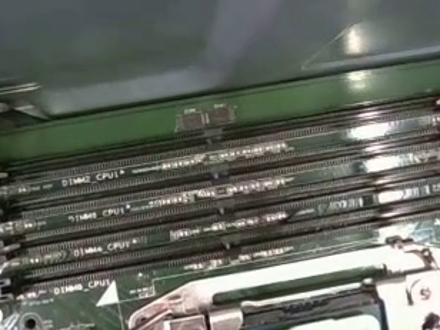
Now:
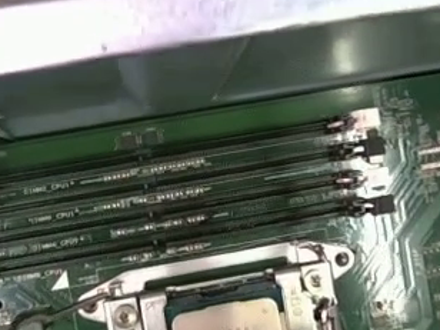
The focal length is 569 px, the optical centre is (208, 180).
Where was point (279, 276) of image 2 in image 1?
[381, 287]
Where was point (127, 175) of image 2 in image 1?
[191, 162]
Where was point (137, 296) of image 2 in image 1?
[206, 313]
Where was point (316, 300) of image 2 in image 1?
[424, 317]
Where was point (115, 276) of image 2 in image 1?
[175, 288]
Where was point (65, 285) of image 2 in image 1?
[113, 299]
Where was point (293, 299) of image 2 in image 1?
[398, 316]
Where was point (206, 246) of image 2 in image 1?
[288, 250]
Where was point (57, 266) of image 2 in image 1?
[104, 276]
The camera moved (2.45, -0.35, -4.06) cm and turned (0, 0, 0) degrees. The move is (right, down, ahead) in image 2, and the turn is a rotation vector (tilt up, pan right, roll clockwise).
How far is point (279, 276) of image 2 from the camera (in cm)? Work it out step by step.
In image 1: (381, 287)
Lens distortion: small
Corrected for the turn = (381, 287) rotated by (0, 0, 0) degrees = (381, 287)
Shift in x = 381 - 279 = 102 px
Pixels from centre = 381 - 208 = 173 px
Depth = (focal length * move right - pixels from centre * move ahead) / shift = (569 * 2.45 - 173 * (-4.06)) / 102 = (1394.05 - (-702.38)) / 102 = 2096.43 / 102 = 20.6 cm
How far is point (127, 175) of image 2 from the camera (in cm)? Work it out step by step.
In image 1: (191, 162)
Lens distortion: small
Corrected for the turn = (191, 162) rotated by (0, 0, 0) degrees = (191, 162)
Shift in x = 191 - 127 = 64 px
Pixels from centre = 191 - 208 = -17 px
Depth = (focal length * move right - pixels from centre * move ahead) / shift = (569 * 2.45 - (-17) * (-4.06)) / 64 = (1394.05 - 69.02) / 64 = 1325.03 / 64 = 20.7 cm
